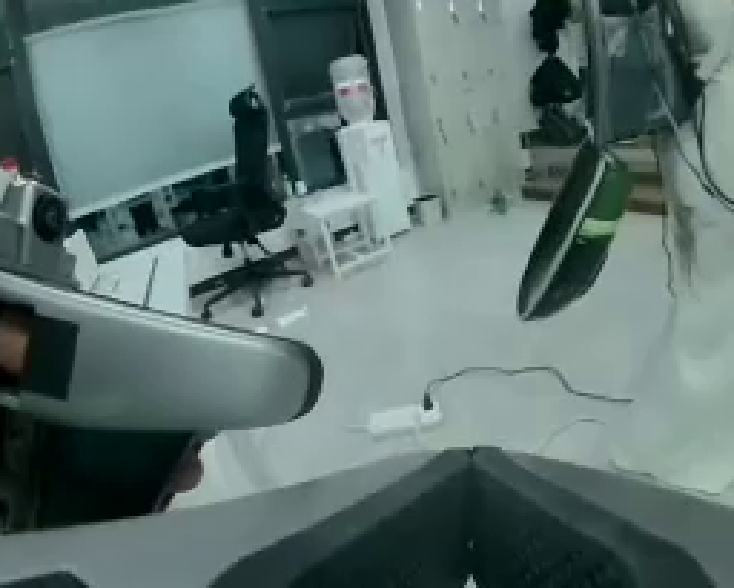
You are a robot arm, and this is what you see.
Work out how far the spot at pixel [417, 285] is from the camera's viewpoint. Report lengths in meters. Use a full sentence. Along the camera's viewing axis, the spot at pixel [417, 285] is 2.326 m out.
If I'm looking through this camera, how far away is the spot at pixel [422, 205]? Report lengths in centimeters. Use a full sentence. The distance from the camera to the spot at pixel [422, 205] is 321.8 cm.
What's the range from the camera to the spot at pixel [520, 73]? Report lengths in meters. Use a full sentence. The range from the camera to the spot at pixel [520, 73] is 3.723 m.
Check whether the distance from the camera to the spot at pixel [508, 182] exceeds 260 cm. Yes
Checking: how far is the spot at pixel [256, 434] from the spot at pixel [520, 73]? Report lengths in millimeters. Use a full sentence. The distance from the spot at pixel [256, 434] to the spot at pixel [520, 73] is 3894 mm.
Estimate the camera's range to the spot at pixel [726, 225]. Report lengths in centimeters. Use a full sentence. Measured from the camera, the spot at pixel [726, 225] is 55.3 cm away.
